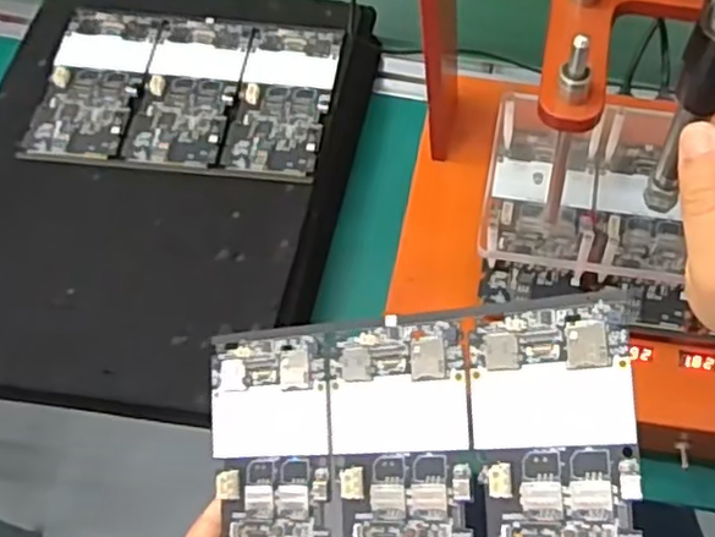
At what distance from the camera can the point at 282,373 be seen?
0.362 m

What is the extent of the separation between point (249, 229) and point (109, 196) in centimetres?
10.0

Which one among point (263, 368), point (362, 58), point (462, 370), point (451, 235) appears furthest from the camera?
point (362, 58)

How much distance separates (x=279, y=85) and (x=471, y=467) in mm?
381

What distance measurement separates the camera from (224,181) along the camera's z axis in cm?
56.3

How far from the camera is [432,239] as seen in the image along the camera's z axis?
0.510m

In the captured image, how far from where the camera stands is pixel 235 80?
604 mm

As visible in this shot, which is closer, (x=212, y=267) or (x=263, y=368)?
(x=263, y=368)

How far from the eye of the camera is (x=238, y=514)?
367mm

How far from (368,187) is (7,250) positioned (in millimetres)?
247

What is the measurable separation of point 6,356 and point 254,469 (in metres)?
0.233

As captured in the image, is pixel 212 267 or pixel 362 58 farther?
pixel 362 58

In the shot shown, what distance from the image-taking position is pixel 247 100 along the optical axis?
1.948 ft

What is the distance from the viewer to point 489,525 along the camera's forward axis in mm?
294

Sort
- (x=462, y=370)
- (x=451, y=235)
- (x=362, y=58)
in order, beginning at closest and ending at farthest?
(x=462, y=370) < (x=451, y=235) < (x=362, y=58)

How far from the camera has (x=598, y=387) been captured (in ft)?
0.908

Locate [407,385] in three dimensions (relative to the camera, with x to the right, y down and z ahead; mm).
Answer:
(23, 51, 326)

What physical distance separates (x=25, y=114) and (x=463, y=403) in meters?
0.440

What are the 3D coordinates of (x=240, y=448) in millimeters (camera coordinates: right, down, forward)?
(-53, 86, 371)

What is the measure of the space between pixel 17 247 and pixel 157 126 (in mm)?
125

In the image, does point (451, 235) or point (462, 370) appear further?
point (451, 235)

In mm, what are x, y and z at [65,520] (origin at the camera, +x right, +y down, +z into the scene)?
(-454, 407, 1298)

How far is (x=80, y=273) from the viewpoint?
54.2cm
